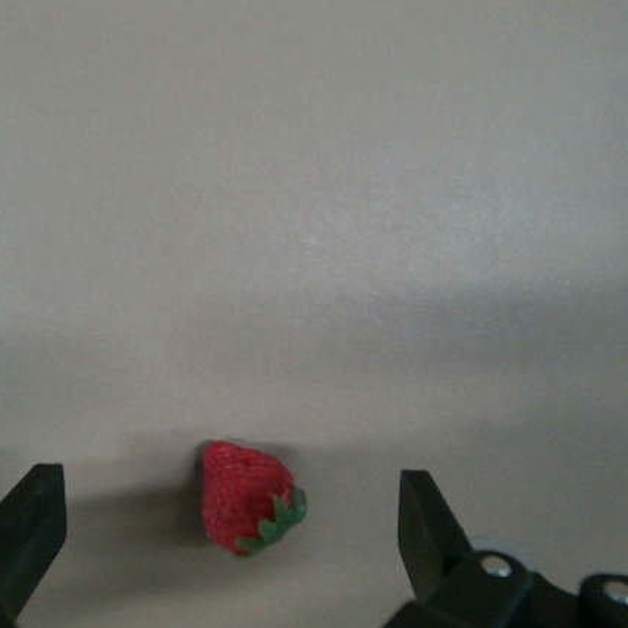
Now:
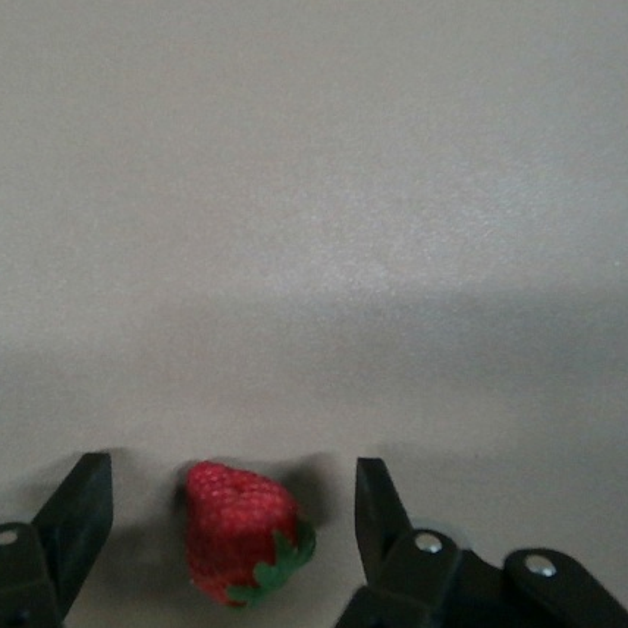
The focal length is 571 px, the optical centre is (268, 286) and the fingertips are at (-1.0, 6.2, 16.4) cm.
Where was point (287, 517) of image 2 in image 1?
[285, 486]
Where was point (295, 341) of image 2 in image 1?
[310, 331]
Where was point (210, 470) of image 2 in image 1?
[223, 448]
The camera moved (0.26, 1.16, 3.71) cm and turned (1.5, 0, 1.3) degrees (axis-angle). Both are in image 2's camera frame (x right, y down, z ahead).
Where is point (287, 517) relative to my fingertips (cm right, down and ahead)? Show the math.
Same point in image 1: (285, 486)
Lens distortion: small, but there's too little parallax to triangulate reliably
Depth by eye: about 13.5 cm
Right of the camera = (x - centre x) * depth / focal length = (287 - 268) * 13.5 / 571 = 0.4 cm
Down from the camera = (y - centre y) * depth / focal length = (517 - 286) * 13.5 / 571 = 5.5 cm
From the fingertips = (right, down, depth) - fingertips = (0.4, 5.5, 13.5) - (-1.0, 6.2, 16.4) = (1.4, -0.7, -2.9) cm
Between the fingers? maybe
